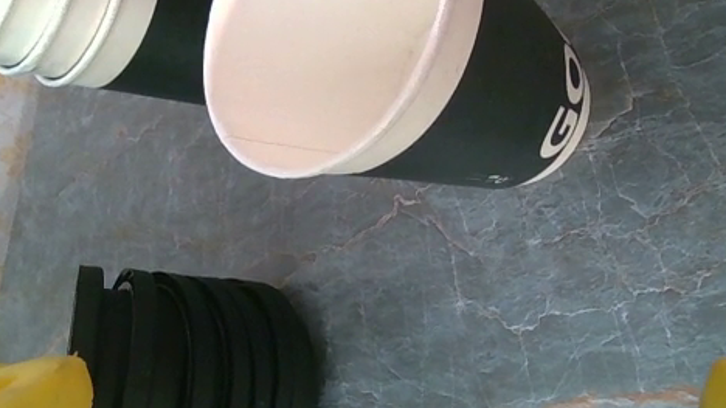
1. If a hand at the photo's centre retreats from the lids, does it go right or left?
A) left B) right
B)
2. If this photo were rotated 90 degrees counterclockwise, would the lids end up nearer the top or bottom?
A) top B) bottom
B)
